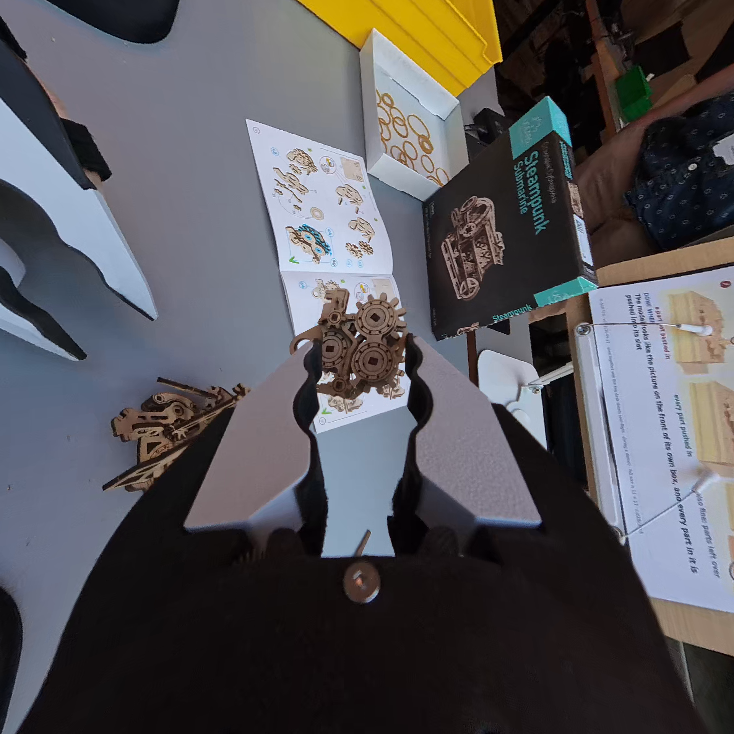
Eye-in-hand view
I want to know how far pixel x=500, y=432 is from the camera. Answer in centimeters. Format: JSON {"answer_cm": 8.3}
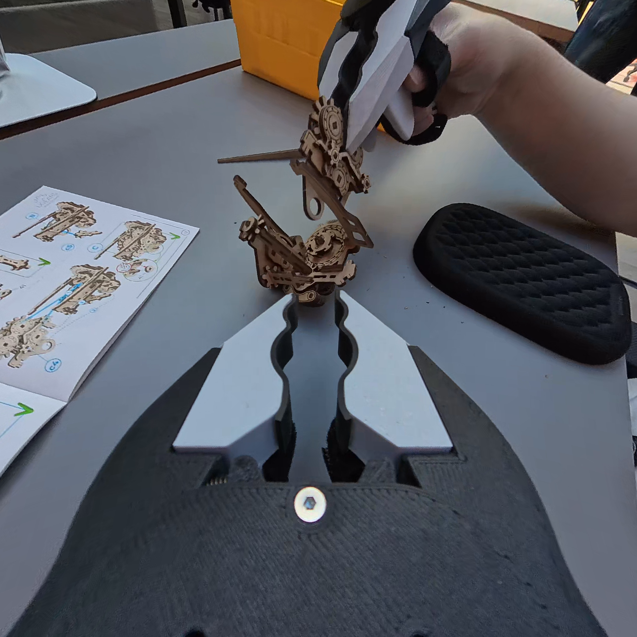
I want to know how far the yellow bin at x=286, y=41 is from the camera. Answer in centimeters. Format: JSON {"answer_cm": 35.5}
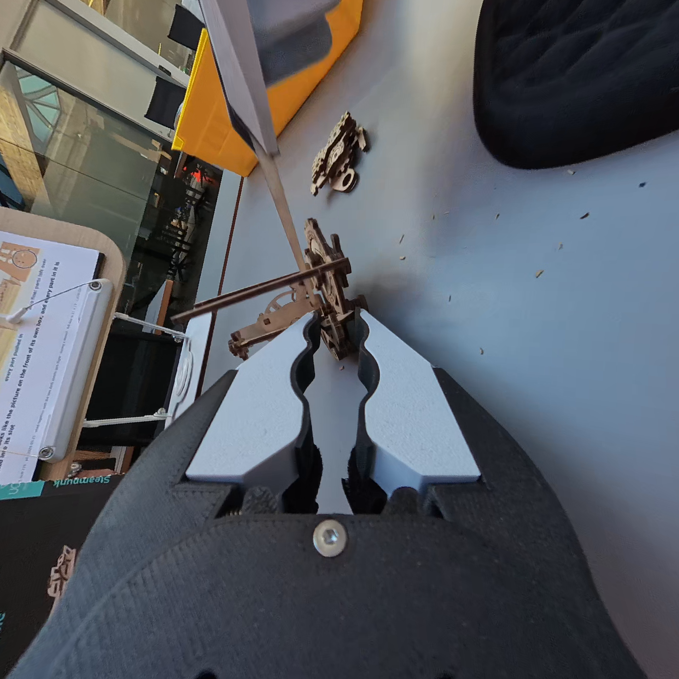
I want to know how far pixel x=465, y=244 is from the camera. Answer in centimeters. Format: JSON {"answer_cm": 12.8}
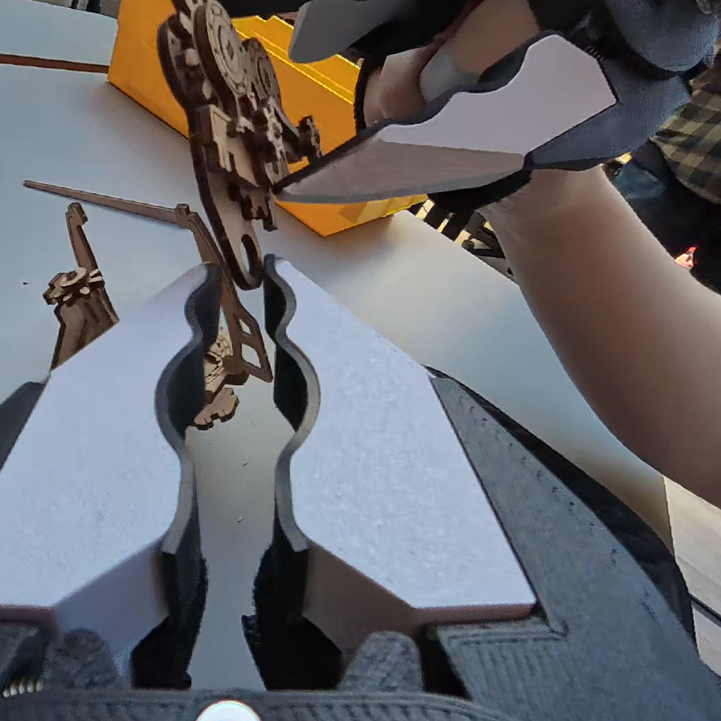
I want to know how far the long thin stick at x=103, y=201 is from the camera. Answer in centimeters. Format: JSON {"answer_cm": 34.3}
